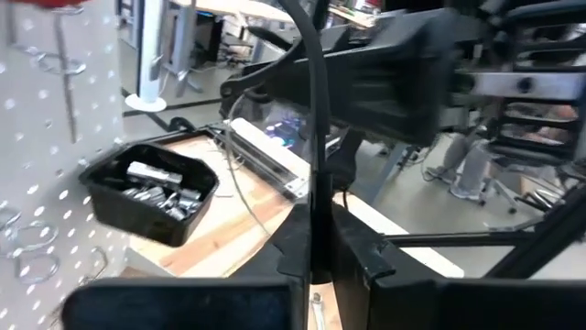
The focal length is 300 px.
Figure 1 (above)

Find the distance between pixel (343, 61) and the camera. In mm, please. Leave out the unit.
125
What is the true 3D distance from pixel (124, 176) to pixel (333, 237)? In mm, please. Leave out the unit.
308
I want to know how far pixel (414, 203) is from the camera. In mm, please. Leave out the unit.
2502
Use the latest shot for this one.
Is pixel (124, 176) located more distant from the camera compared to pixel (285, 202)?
no
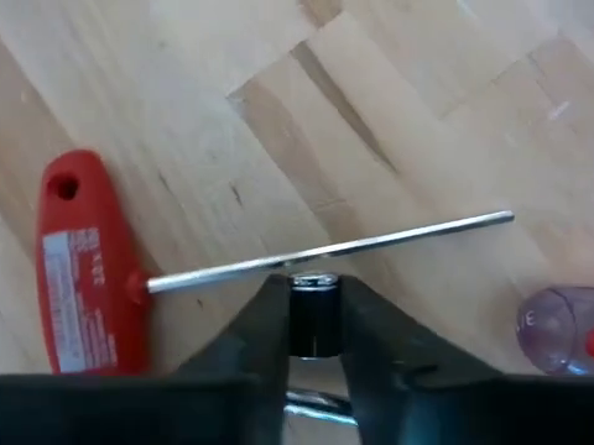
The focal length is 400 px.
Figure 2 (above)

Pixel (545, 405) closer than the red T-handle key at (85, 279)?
yes
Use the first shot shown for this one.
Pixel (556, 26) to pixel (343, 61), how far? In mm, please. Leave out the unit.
83
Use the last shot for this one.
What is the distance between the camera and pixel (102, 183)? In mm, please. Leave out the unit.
106
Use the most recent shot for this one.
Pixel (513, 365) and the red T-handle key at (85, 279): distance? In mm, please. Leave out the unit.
115
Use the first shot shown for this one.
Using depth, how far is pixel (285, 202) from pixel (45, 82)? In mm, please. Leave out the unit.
522
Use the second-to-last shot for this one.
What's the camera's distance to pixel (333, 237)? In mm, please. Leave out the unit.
87
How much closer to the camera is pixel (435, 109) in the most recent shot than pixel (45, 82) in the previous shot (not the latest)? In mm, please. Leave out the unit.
104
